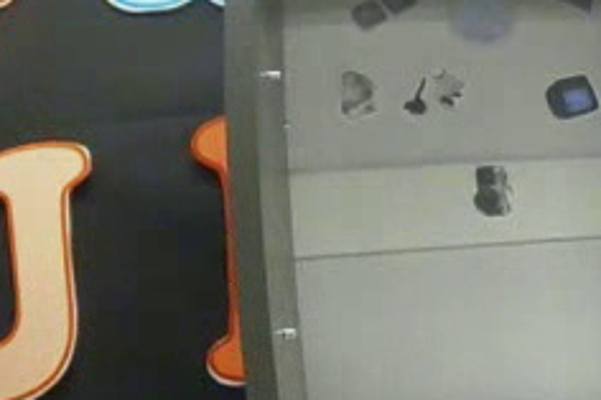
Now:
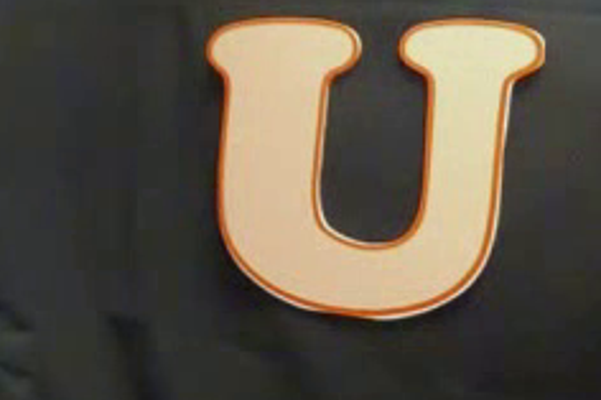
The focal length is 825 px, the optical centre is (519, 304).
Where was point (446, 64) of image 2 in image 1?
[17, 186]
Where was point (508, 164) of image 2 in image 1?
[76, 261]
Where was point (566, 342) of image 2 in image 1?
out of view
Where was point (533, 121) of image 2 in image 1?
[92, 221]
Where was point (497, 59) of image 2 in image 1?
[55, 175]
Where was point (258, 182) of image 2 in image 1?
out of view
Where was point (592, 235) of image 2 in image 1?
[153, 308]
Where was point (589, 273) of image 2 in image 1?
[158, 341]
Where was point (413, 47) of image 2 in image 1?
out of view
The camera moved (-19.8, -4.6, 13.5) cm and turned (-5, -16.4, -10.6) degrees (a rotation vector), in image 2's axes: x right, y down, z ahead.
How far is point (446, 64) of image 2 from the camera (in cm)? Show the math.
Same point in image 1: (17, 186)
Lens distortion: too large to triangulate
Depth by eye ≈ 72.2 cm
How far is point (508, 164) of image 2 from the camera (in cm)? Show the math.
Same point in image 1: (76, 261)
Lens distortion: too large to triangulate
Depth by eye ≈ 73.0 cm
